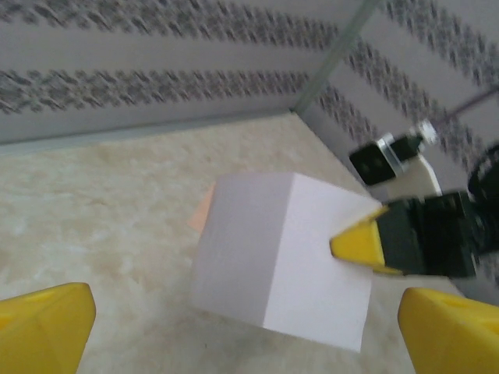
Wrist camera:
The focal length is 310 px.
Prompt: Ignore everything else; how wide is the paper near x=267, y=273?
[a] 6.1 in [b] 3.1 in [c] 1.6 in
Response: a

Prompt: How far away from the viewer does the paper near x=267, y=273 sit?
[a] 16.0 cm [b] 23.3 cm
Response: b

